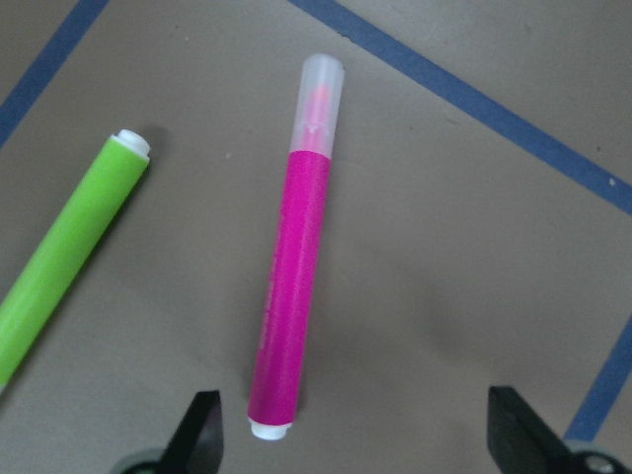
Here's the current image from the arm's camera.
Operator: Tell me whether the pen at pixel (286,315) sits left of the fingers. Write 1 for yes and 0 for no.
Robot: 1
